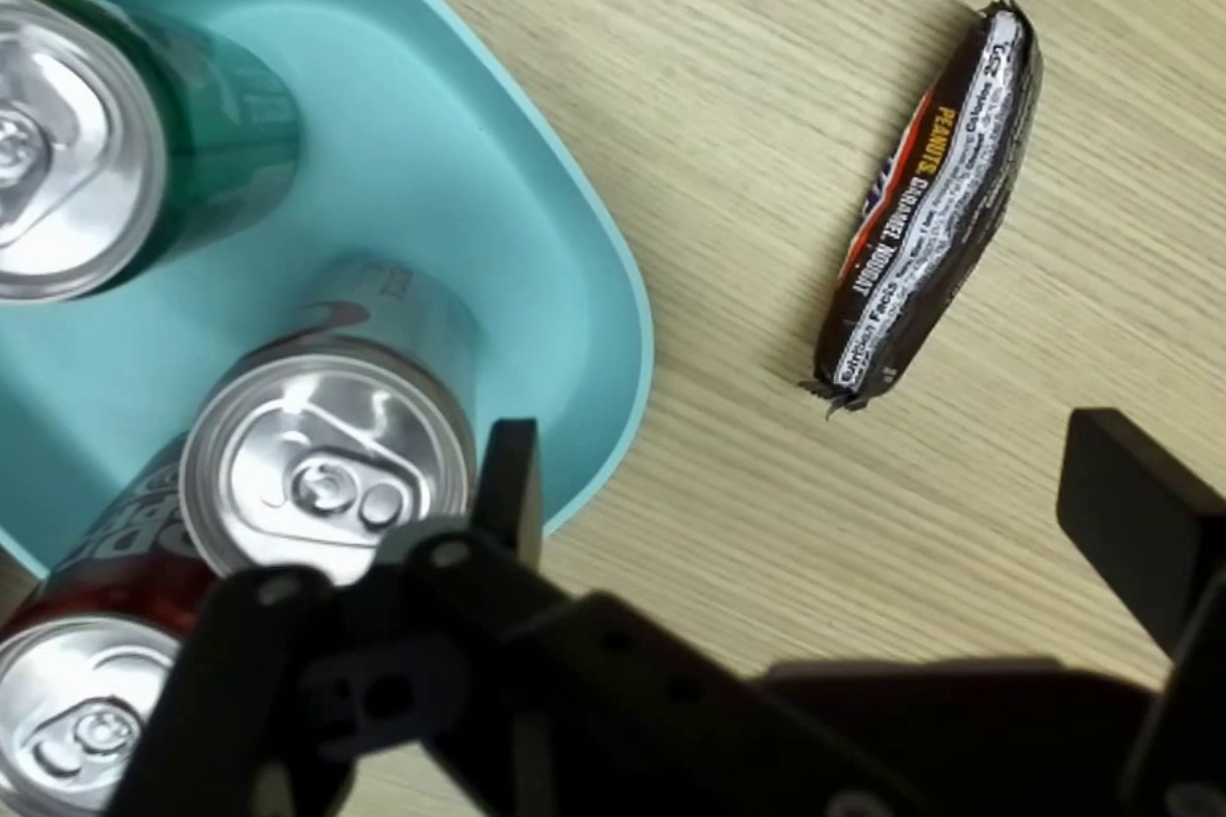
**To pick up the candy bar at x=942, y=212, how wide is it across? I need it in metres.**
0.037 metres

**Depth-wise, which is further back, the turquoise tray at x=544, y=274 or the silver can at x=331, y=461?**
The turquoise tray

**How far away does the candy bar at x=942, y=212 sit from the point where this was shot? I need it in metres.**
0.273 metres

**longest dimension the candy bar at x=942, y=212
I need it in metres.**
0.114 metres

